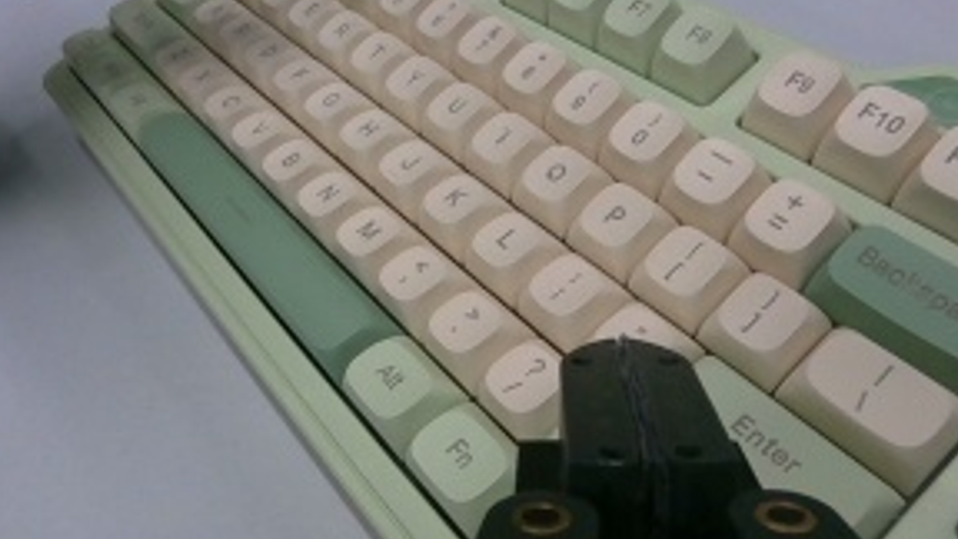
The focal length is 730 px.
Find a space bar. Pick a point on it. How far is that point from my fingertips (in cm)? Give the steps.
Where the fingertips would meet: at (611, 394), depth ≈ 11.2 cm
Space bar: at (334, 314), depth ≈ 15.6 cm
Ahead = object depth - fingertip depth = 15.6 - 11.2 = 4.4 cm
Right of the fingertips ≈ -5.6 cm
Down from the fingertips ≈ -1.5 cm
Distance = √(ahead² + right² + down²) = √(4.4² + (-5.6)² + (-1.5)²) = 7.3 cm
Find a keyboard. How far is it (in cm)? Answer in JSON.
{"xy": [470, 161], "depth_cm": 17.3}
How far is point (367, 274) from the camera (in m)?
0.160
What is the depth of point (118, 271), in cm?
22.1
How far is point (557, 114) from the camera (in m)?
0.167
